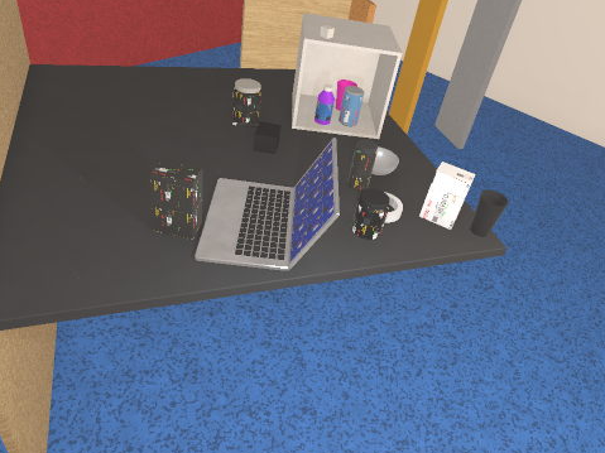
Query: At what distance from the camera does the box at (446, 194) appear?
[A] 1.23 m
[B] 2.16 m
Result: [A]
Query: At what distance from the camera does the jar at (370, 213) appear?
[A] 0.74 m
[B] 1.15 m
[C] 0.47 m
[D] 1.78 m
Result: [B]
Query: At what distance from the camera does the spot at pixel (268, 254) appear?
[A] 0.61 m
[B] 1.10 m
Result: [B]
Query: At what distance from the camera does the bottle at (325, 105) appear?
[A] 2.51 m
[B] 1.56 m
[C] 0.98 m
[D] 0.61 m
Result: [B]
